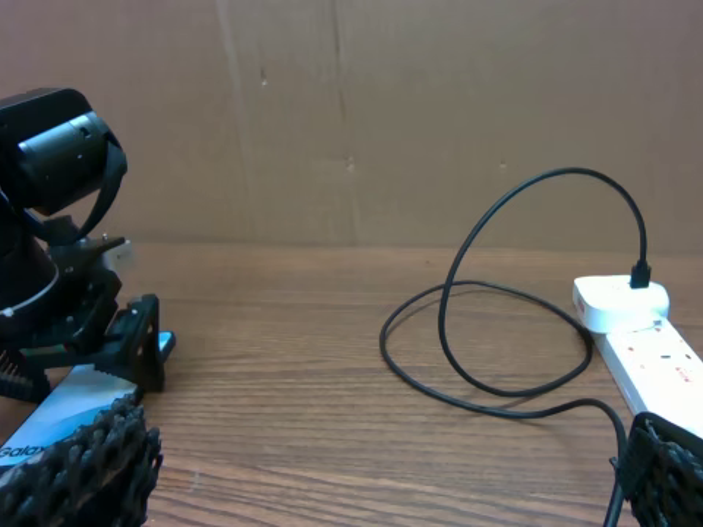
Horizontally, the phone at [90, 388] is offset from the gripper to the left.
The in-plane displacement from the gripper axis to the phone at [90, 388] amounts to 24.6 centimeters left and 17.7 centimeters down.
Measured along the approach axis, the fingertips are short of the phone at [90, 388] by 22.6 centimeters.
